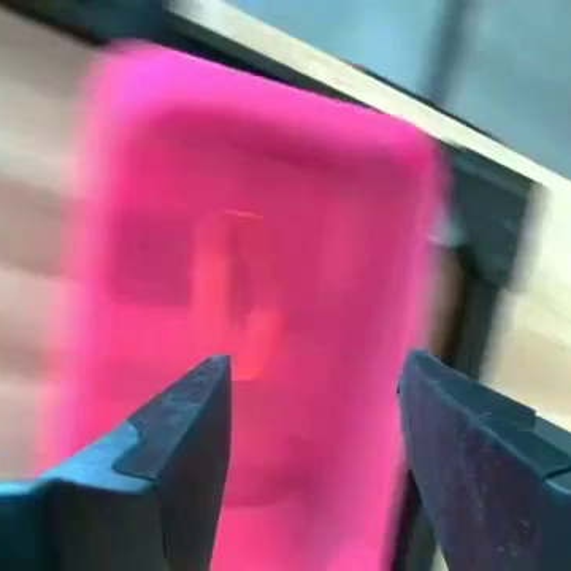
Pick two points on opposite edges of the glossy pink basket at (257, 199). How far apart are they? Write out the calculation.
Real size ≈ 14.0 cm
Edges: (69, 291), (413, 338)
Size in pixels = √((413 - 69)² + (338 - 291)²) = 347 px
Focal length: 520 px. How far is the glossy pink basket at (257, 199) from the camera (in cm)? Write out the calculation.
Distance = focal length · real size / size in pixels = 520 · 14.0 / 347 = 21.0 cm
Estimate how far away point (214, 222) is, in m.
0.23
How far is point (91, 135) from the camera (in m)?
0.21
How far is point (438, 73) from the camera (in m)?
1.28
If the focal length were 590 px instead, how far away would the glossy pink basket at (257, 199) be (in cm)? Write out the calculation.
Distance = focal length · real size / size in pixels = 590 · 14.0 / 347 = 23.8 cm
